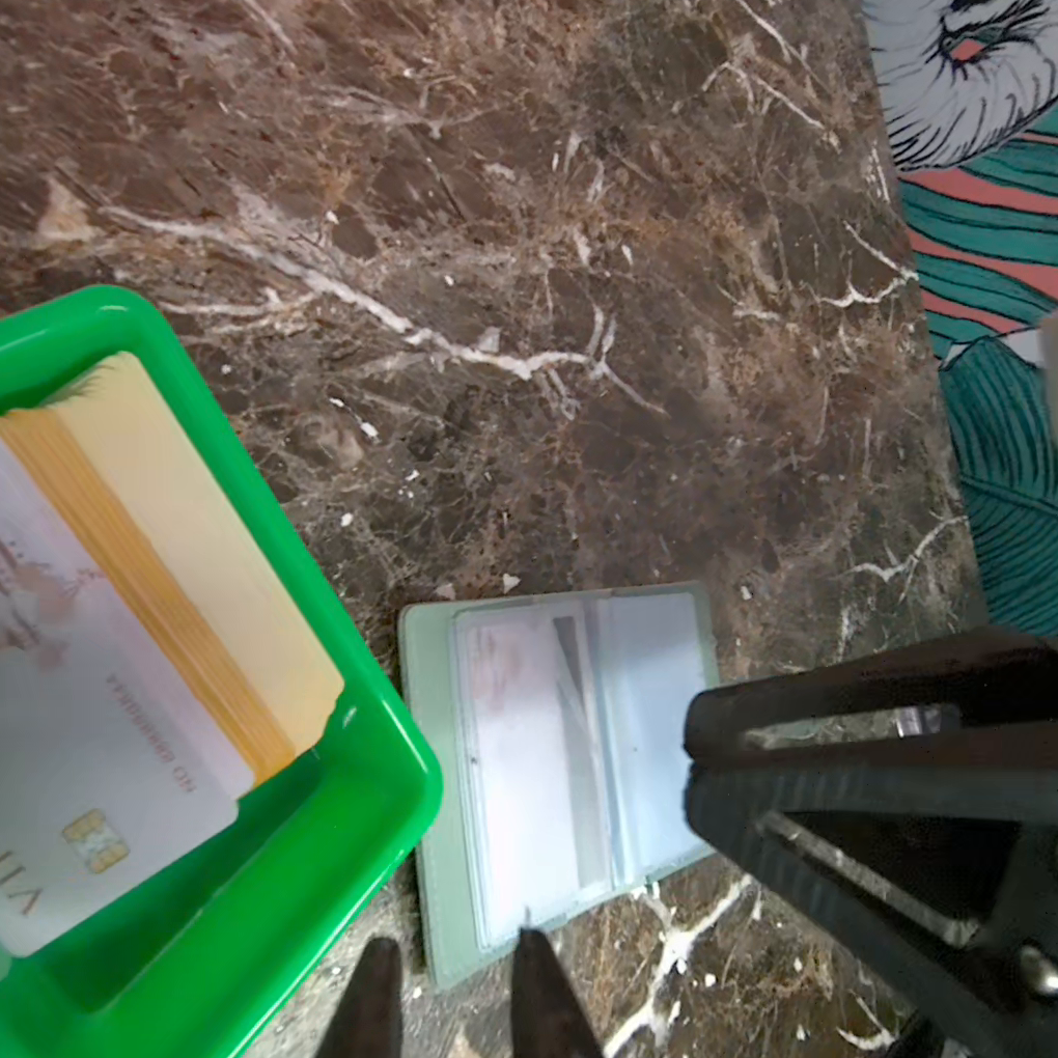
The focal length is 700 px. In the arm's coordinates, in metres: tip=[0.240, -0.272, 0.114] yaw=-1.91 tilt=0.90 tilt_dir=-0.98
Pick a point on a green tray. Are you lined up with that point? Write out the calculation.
Green tray: pixel (230, 1047)
Where the gripper would land if it went straight down: (196, 865)
Error right in the image ≈ -0.004 m
Error up in the image ≈ -0.026 m
Image right, in the arm's axes = (cos(yaw), sin(yaw)) = (cos(-1.91), sin(-1.91)) = (-0.333, -0.943)
Image up, in the arm's axes = (-sin(yaw), cos(yaw)) = (0.943, -0.333)
Move = error right · image right + error up · image up = -0.004 · (-0.333, -0.943) + (-0.026) · (0.943, -0.333) = (-0.023, 0.012) m
Goal = tip + move = (0.240, -0.272) + (-0.023, 0.012) = (0.217, -0.260) m
Distance to move = √((-0.023)² + 0.012²) = 0.026 m
Lined up (within 0.02 m)? 0.026 ≥ 0.02, so no
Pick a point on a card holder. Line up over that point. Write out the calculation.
Card holder: pixel (552, 746)
Where the gripper would land if it went straight down: (196, 865)
Error right in the image ≈ 0.113 m
Error up in the image ≈ 0.025 m
Image right, in the arm's axes = (cos(yaw), sin(yaw)) = (cos(-1.91), sin(-1.91)) = (-0.333, -0.943)
Image up, in the arm's axes = (-sin(yaw), cos(yaw)) = (0.943, -0.333)
Move = error right · image right + error up · image up = 0.113 · (-0.333, -0.943) + 0.025 · (0.943, -0.333) = (-0.014, -0.115) m
Goal = tip + move = (0.240, -0.272) + (-0.014, -0.115) = (0.226, -0.387) m
Distance to move = √((-0.014)² + (-0.115)²) = 0.116 m
Lined up before the move (within 0.02 m)? 0.116 ≥ 0.02, so no
